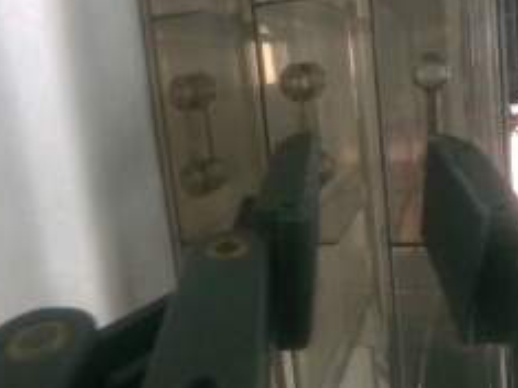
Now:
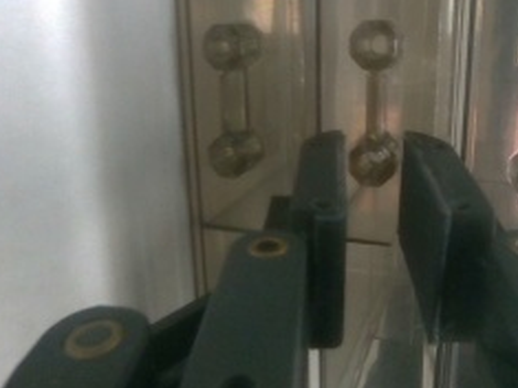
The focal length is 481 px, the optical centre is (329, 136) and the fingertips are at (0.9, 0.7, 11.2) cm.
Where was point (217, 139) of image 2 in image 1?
[186, 166]
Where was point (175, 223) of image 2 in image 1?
[158, 242]
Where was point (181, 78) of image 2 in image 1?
[156, 120]
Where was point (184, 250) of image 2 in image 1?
[168, 265]
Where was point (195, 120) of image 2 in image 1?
[169, 154]
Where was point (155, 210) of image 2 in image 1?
[140, 230]
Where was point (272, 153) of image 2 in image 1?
[232, 176]
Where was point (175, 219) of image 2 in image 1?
[158, 238]
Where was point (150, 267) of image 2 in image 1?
[140, 278]
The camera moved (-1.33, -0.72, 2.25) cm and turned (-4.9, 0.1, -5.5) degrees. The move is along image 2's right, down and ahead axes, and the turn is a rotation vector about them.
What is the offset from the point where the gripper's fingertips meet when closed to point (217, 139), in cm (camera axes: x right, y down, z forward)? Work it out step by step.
In image 1: (186, 166)
Lens distortion: small
With the camera's turn undone = (186, 166) rotated by (4.9, -0.1, 5.5) degrees = (185, 111)
Disparity in x = 185 − 217 = -32 px
Pixels from centre = 185 − 329 = -144 px
Depth = (focal length × move right − pixels from centre × move ahead) / disparity = (481 × (-1.33) − (-144) × 2.25) / (-32) = (-639.73 − (-324)) / (-32) = -315.73 / (-32) = 9.9 cm
Right of the camera = (x − centre x) × depth / focal length = (217 − 329) × 9.9 / 481 = -2.3 cm
Down from the camera = (y − centre y) × depth / focal length = (139 − 136) × 9.9 / 481 = 0.1 cm
From the fingertips = (right, down, depth) − fingertips = (-2.3, 0.1, 9.9) − (0.9, 0.7, 11.2) = (-3.2, -0.6, -1.3) cm
If I closed now, would that point be between the fingertips? maybe
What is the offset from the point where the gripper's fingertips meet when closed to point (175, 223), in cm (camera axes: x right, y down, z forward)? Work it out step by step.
In image 1: (158, 242)
Lens distortion: small
With the camera's turn undone = (158, 242) rotated by (4.9, -0.1, 5.5) degrees = (152, 183)
Disparity in y = 183 − 223 = -40 px
Pixels from centre = 183 − 136 = 47 px
Depth = (focal length × move down − pixels from centre × move ahead) / disparity = (481 × (-0.72) − 47 × 2.25) / (-40) = (-346.32 − 105.75) / (-40) = -452.07 / (-40) = 11.3 cm
Right of the camera = (x − centre x) × depth / focal length = (175 − 329) × 11.3 / 481 = -3.6 cm
Down from the camera = (y − centre y) × depth / focal length = (223 − 136) × 11.3 / 481 = 2.0 cm
From the fingertips = (right, down, depth) − fingertips = (-3.6, 2.0, 11.3) − (0.9, 0.7, 11.2) = (-4.5, 1.3, 0.1) cm
If I closed now, would that point be between the fingertips? maybe
